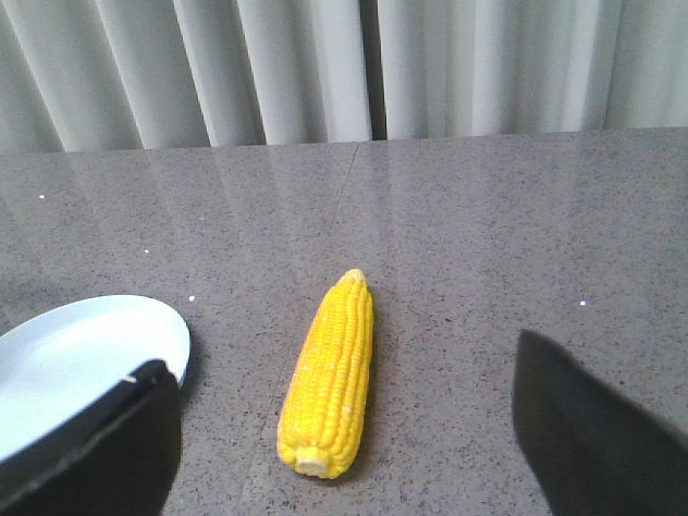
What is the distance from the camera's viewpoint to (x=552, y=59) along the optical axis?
2.174 feet

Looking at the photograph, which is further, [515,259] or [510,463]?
[515,259]

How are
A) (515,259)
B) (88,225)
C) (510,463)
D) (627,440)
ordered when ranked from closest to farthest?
1. (627,440)
2. (510,463)
3. (515,259)
4. (88,225)

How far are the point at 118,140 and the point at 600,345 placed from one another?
74.3cm

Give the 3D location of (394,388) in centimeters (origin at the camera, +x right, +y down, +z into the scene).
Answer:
(3.6, 9.2, 38.4)

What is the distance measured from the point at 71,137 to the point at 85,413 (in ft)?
2.784

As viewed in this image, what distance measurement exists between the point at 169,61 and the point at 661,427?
0.789 metres

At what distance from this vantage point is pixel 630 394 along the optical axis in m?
0.357

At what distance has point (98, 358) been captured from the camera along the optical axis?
0.437 metres

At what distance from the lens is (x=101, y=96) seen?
801 millimetres

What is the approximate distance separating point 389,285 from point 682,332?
22.2 centimetres

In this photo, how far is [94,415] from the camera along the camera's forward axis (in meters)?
0.089

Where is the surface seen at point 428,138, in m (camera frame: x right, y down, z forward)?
(0.115, -0.162, 0.726)

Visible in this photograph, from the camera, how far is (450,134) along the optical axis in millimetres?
744

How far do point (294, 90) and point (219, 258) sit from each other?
12.27 inches

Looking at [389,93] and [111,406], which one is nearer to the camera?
[111,406]

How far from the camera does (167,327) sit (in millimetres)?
440

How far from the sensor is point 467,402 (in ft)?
1.203

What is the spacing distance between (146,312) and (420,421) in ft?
0.816

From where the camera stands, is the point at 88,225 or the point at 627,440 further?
the point at 88,225

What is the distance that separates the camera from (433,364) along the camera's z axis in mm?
398

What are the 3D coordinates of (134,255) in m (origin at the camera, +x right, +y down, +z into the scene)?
(-0.221, -0.003, 0.566)

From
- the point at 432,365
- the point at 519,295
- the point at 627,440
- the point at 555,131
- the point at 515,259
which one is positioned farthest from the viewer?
the point at 555,131
